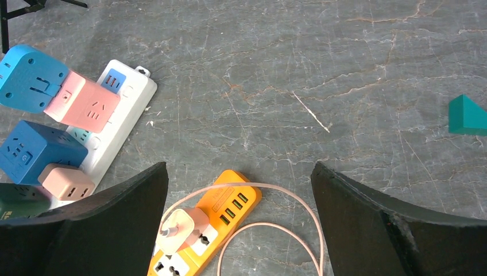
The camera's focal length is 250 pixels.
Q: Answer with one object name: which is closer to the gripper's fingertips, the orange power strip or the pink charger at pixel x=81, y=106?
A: orange power strip
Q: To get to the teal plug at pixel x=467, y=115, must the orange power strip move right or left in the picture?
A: right
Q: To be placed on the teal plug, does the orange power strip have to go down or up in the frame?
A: up
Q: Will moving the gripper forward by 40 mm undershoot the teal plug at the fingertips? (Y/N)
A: Y
